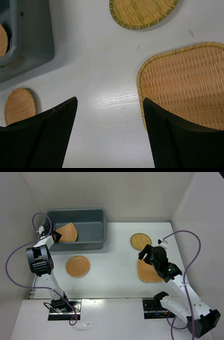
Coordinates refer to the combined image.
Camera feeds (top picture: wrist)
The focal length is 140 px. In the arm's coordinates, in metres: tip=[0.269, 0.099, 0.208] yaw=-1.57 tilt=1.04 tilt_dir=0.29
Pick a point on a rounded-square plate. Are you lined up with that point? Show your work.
Rounded-square plate: pixel (189, 87)
Where the gripper would land if it went straight down: (149, 98)
Gap right in the image ≈ 0.084 m
Gap up in the image ≈ 0.024 m
Image right, in the arm's axes = (cos(yaw), sin(yaw)) = (cos(-1.57), sin(-1.57)) = (0.001, -1.000)
Image up, in the arm's axes = (-sin(yaw), cos(yaw)) = (1.000, 0.001)
Move = gap right · image right + gap up · image up = 0.084 · (0.001, -1.000) + 0.024 · (1.000, 0.001) = (0.024, -0.084) m
Target = tip + move = (0.269, 0.099) + (0.024, -0.084) = (0.293, 0.015) m
Length of the move = √(0.024² + (-0.084)²) = 0.087 m
Lined up (within 0.02 m)? 0.087 ≥ 0.02, so no
